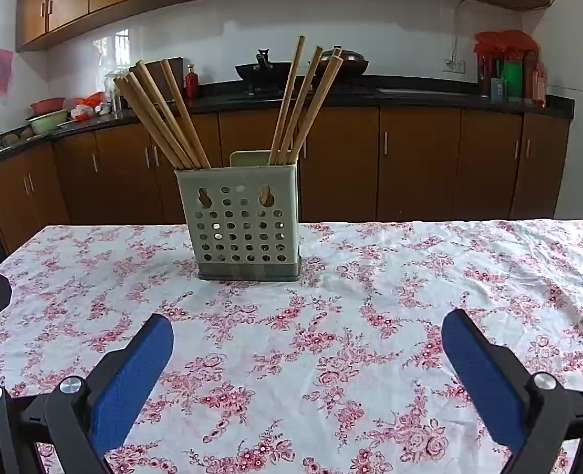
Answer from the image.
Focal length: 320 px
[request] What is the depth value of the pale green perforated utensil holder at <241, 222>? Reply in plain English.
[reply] The range from the camera to the pale green perforated utensil holder at <241, 222> is 0.35m.
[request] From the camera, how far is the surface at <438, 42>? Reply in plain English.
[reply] Seen from the camera, the surface at <438, 42> lies at a depth of 1.59m.
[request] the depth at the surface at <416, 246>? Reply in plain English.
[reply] The surface at <416, 246> lies at roughly 0.43m from the camera.
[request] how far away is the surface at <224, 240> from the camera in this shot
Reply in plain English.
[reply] The estimated depth of the surface at <224, 240> from the camera is 0.36m.
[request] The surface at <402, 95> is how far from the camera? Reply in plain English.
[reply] The camera is separated from the surface at <402, 95> by 1.37m.
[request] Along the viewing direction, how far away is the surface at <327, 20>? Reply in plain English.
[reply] By my estimate, the surface at <327, 20> is 1.61m from the camera.
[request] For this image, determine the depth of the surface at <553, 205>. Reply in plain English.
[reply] The surface at <553, 205> has a depth from the camera of 1.43m.
